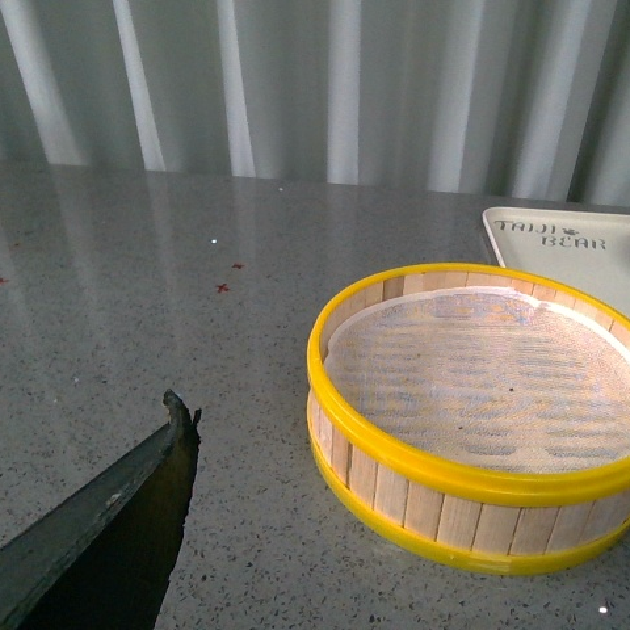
**need the TCP aimed at the bamboo steamer, camera frame up or down?
A) down B) up**
A

**Compute the lateral displacement of the bamboo steamer from the center of the fingertips.
A) right: 4.0 cm B) left: 4.0 cm**
A

**how far ahead along the gripper direction is the bamboo steamer
A) 4.2 cm B) 9.0 cm**
B

